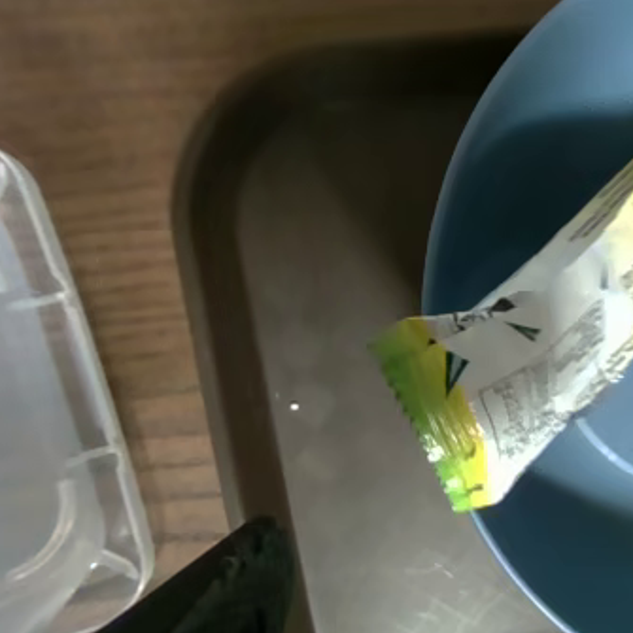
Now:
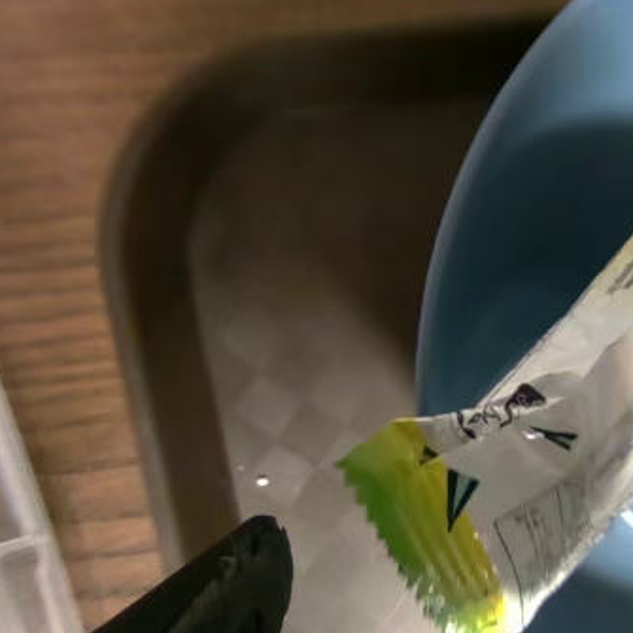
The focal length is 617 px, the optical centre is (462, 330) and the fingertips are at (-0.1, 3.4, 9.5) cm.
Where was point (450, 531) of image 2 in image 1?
[448, 397]
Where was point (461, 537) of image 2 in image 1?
[455, 403]
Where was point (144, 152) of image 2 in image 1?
[207, 138]
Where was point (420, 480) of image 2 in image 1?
[426, 358]
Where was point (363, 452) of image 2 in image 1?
[385, 338]
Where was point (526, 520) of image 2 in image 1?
[502, 393]
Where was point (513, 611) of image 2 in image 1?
[494, 474]
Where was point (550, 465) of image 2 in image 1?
[520, 351]
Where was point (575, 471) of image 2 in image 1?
[539, 359]
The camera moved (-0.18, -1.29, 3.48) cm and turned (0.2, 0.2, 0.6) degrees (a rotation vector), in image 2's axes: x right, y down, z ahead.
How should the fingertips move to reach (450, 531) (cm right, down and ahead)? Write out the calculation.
Same point in image 1: (448, 397)
Lens distortion: small
Corrected for the turn = (448, 397) rotated by (-0.2, -0.2, -0.6) degrees = (447, 399)
Shift in y = 399 − 531 = -132 px
Pixels from centre = 399 − 330 = 69 px
Depth = (focal length × move down − pixels from centre × move ahead) ÷ shift = (617 × (-1.29) − 69 × 3.48) ÷ (-132) = (-795.93 − 240.12) ÷ (-132) = -1036.05 ÷ (-132) = 7.8 cm
Right of the camera = (x − centre x) × depth ÷ focal length = (450 − 462) × 7.8 ÷ 617 = -0.2 cm
Down from the camera = (y − centre y) × depth ÷ focal length = (531 − 330) × 7.8 ÷ 617 = 2.5 cm
Offset = (right, down, depth) − fingertips = (-0.2, 2.5, 7.8) − (-0.1, 3.4, 9.5) = (-0.1, -0.9, -1.7) cm
Would the fingertips close on that exact spot? maybe
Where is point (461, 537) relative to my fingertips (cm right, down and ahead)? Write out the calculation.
Same point in image 1: (455, 403)
Lens distortion: small
Corrected for the turn = (455, 403) rotated by (-0.2, -0.2, -0.6) degrees = (454, 405)
Shift in y = 405 − 537 = -132 px
Pixels from centre = 405 − 330 = 75 px
Depth = (focal length × move down − pixels from centre × move ahead) ÷ shift = (617 × (-1.29) − 75 × 3.48) ÷ (-132) = (-795.93 − 261) ÷ (-132) = -1056.93 ÷ (-132) = 8.0 cm
Right of the camera = (x − centre x) × depth ÷ focal length = (461 − 462) × 8.0 ÷ 617 = 0.0 cm
Down from the camera = (y − centre y) × depth ÷ focal length = (537 − 330) × 8.0 ÷ 617 = 2.7 cm
Offset = (right, down, depth) − fingertips = (0.0, 2.7, 8.0) − (-0.1, 3.4, 9.5) = (0.1, -0.7, -1.5) cm
Would the fingertips close on that exact spot? maybe
